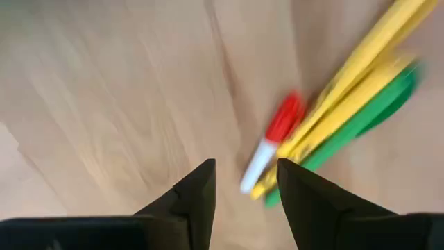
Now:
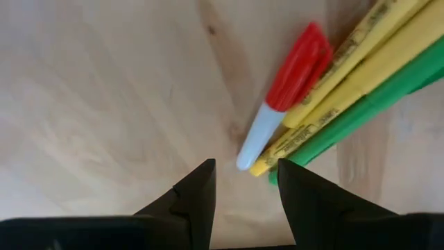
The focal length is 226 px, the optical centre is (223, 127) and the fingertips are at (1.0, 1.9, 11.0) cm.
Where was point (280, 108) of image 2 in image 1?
[275, 139]
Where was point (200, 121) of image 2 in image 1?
[216, 150]
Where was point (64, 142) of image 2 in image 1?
[106, 157]
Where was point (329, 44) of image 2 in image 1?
[303, 104]
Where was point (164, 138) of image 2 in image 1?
[187, 163]
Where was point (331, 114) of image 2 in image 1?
[307, 148]
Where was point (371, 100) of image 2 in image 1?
[333, 140]
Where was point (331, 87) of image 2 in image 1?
[307, 129]
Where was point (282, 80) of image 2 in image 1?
[277, 122]
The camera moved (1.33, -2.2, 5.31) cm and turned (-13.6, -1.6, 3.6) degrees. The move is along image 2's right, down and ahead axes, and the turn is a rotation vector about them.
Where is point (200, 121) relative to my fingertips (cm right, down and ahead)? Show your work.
Same point in image 1: (216, 150)
Lens distortion: small
Corrected for the turn = (216, 150) rotated by (13.6, 1.6, -3.6) degrees = (222, 96)
Shift in y = 96 - 121 = -25 px
Pixels from centre = 96 - 127 = -31 px
Depth = (focal length × move down - pixels from centre × move ahead) / shift = (226 × (-2.2) - (-31) × 5.31) / (-25) = (-497.2 - (-164.61)) / (-25) = -332.59 / (-25) = 13.3 cm
Right of the camera = (x - centre x) × depth / focal length = (200 - 223) × 13.3 / 226 = -1.4 cm
Down from the camera = (y - centre y) × depth / focal length = (121 - 127) × 13.3 / 226 = -0.4 cm
Offset = (right, down, depth) - fingertips = (-1.4, -0.4, 13.3) - (1.0, 1.9, 11.0) = (-2.4, -2.3, 2.3) cm
Between the fingers? no
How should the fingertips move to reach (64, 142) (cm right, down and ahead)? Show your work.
Same point in image 1: (106, 157)
Lens distortion: small
Corrected for the turn = (106, 157) rotated by (13.6, 1.6, -3.6) degrees = (115, 110)
Shift in x = 115 - 64 = 51 px
Pixels from centre = 115 - 223 = -108 px
Depth = (focal length × move right - pixels from centre × move ahead) / shift = (226 × 1.33 - (-108) × 5.31) / 51 = (300.58 - (-573.48)) / 51 = 874.06 / 51 = 17.1 cm
Right of the camera ≈ -12.2 cm
Down from the camera ≈ 1.1 cm
Offset = (right, down, depth) - fingertips = (-12.2, 1.1, 17.1) - (1.0, 1.9, 11.0) = (-13.2, -0.8, 6.1) cm
Between the fingers? no
